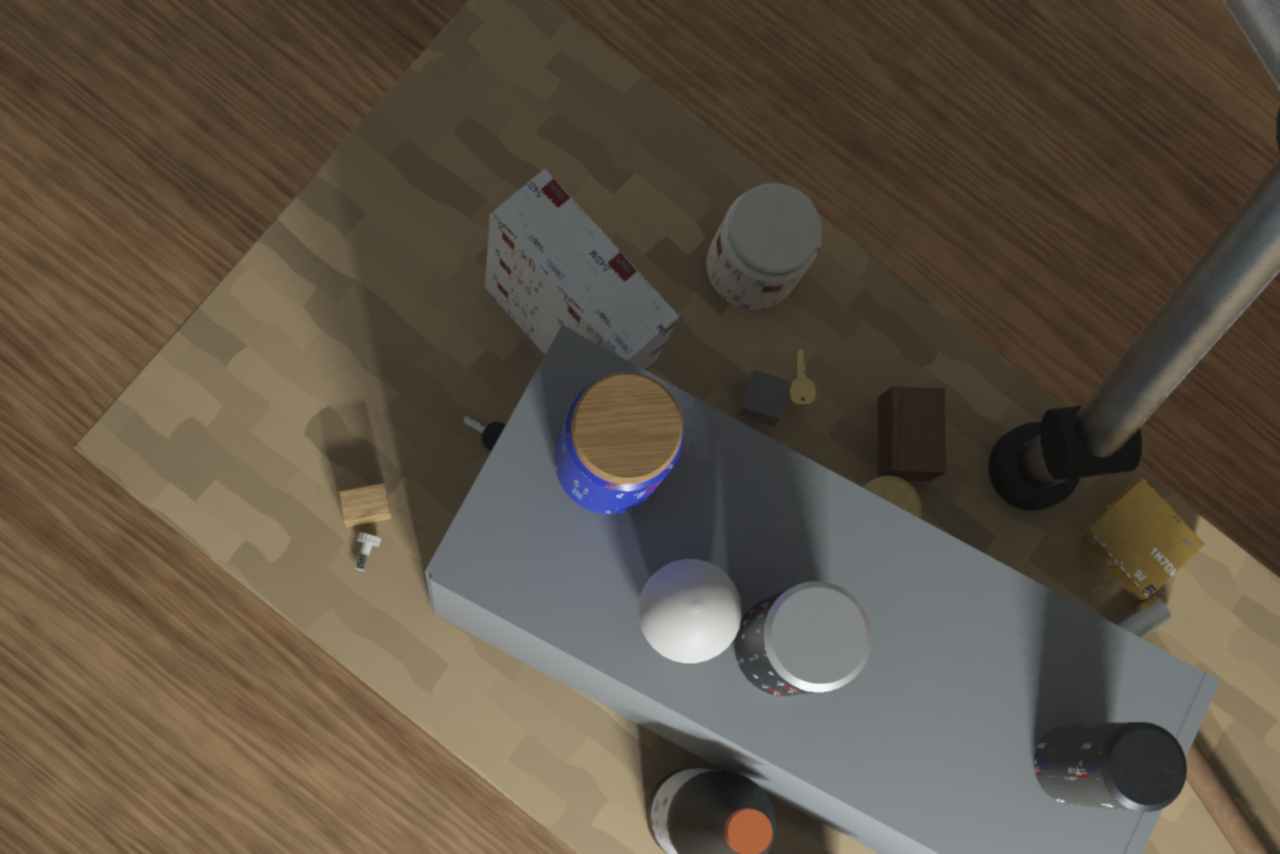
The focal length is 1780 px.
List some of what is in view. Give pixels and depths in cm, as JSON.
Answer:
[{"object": "box", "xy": [571, 276], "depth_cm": 132.1}]

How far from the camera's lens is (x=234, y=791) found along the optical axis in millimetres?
2033

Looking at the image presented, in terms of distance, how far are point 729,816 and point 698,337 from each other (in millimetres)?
490

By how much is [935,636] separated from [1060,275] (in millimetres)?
1151

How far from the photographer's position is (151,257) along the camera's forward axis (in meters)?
2.129

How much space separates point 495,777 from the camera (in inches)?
57.91

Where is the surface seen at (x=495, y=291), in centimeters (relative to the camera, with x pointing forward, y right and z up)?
(151.4, -12.3, 11.6)

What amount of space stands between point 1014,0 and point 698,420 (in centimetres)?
130.8

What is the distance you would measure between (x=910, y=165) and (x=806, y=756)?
1232mm

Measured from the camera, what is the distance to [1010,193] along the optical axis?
2.256 m

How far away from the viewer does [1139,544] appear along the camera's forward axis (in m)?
1.531

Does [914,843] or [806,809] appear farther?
[806,809]

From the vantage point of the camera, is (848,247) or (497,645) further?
(848,247)

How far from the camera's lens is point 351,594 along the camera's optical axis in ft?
4.871

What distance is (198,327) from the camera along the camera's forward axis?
1510 millimetres

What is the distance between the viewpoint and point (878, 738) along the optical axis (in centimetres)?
117.8

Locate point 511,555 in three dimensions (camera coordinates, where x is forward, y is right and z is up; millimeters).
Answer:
(1174, -85, -85)

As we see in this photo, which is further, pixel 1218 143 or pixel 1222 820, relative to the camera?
pixel 1218 143
